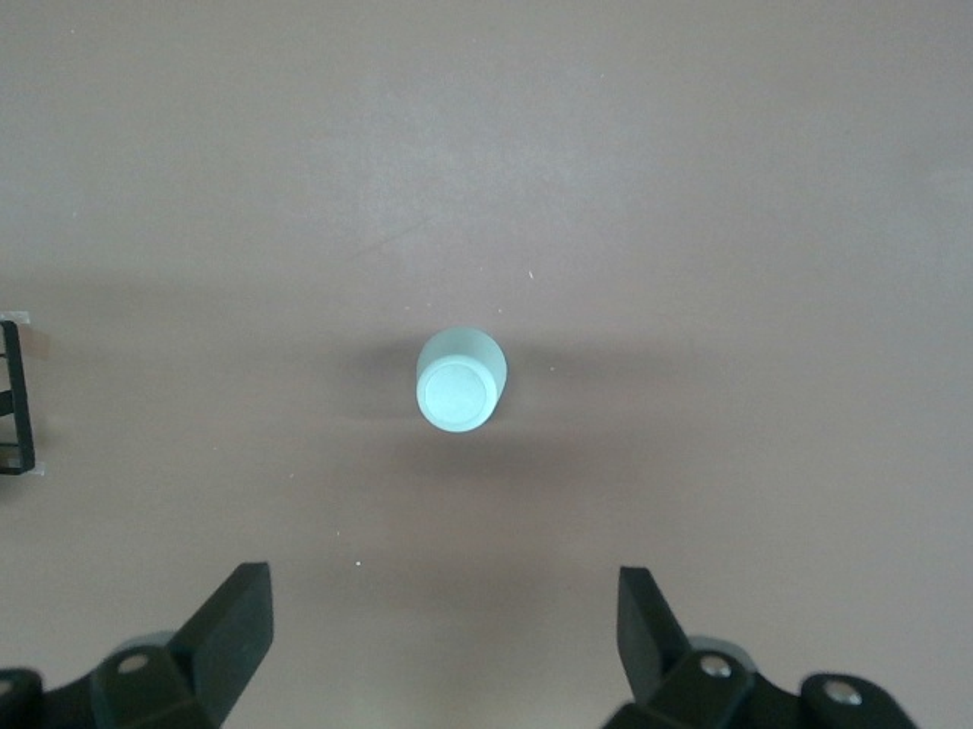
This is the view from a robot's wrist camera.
Question: Along the approach direction, how far must the gripper still advance to reach the light blue cup located at column 461, row 371?
A: 20 in
B: 10 in
C: 5 in
D: 39 in
Answer: B

